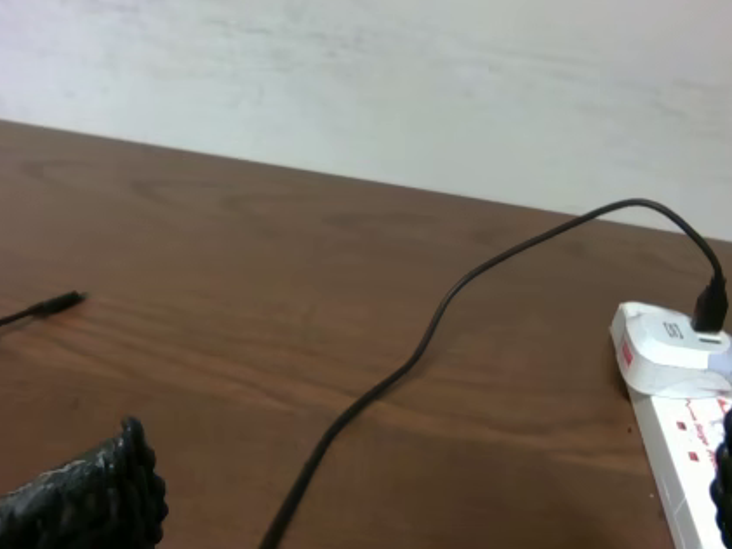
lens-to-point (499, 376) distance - 358 mm
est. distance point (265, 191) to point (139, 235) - 133 mm
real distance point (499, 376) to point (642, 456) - 96 mm
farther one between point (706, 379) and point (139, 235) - Point (139, 235)
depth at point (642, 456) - 304 mm
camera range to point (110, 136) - 663 mm
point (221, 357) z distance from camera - 364 mm
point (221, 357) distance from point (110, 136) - 412 mm
